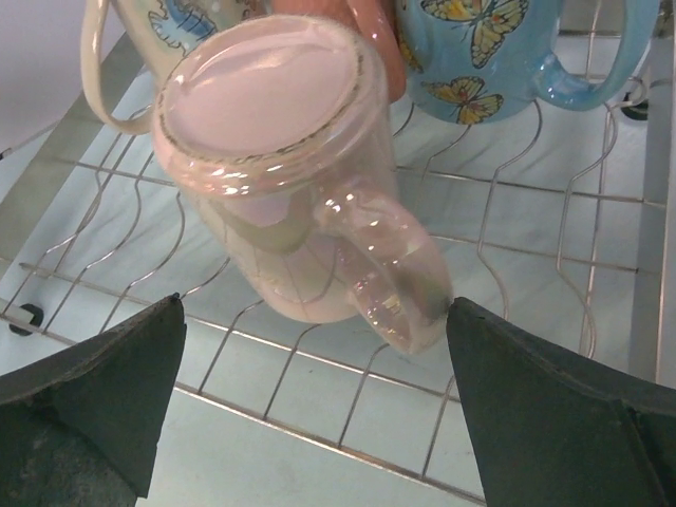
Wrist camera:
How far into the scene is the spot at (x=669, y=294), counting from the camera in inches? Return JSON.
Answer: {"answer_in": 10.0}
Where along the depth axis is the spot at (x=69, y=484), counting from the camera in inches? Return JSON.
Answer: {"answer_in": 3.1}
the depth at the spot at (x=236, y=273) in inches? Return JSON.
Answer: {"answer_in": 12.4}
